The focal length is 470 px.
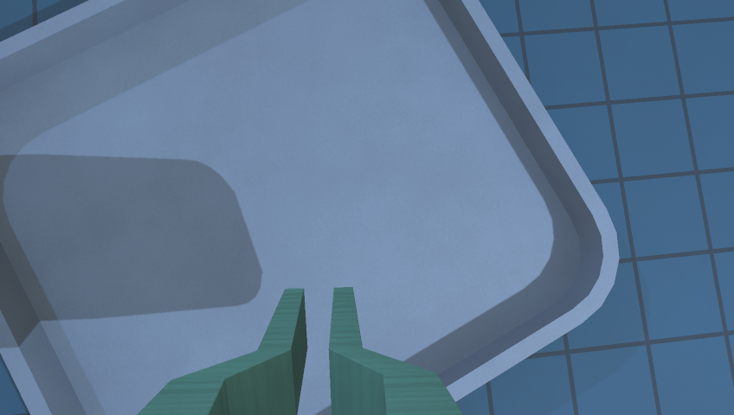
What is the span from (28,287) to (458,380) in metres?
0.159

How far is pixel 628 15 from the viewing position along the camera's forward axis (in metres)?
0.201

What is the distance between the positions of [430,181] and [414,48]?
5.5 centimetres

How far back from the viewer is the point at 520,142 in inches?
7.41

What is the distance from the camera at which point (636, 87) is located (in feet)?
0.646

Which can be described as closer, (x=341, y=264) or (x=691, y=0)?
(x=341, y=264)

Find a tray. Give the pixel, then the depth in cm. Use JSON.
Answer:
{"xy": [277, 189], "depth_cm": 18.1}

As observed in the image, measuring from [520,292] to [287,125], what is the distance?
0.366 feet

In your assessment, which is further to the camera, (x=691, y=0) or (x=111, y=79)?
(x=691, y=0)

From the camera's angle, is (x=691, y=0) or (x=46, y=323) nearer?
(x=46, y=323)

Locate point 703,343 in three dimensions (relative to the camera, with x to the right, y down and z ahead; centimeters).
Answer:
(13.4, 5.4, 18.6)

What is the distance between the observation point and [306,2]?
190 millimetres

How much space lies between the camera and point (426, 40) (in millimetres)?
191

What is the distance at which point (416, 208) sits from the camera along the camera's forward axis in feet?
0.600

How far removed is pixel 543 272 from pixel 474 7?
0.345 ft

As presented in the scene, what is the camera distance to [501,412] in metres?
0.179

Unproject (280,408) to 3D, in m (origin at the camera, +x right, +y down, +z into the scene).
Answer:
(-0.018, 0.041, 0.095)

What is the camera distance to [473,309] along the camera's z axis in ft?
0.589
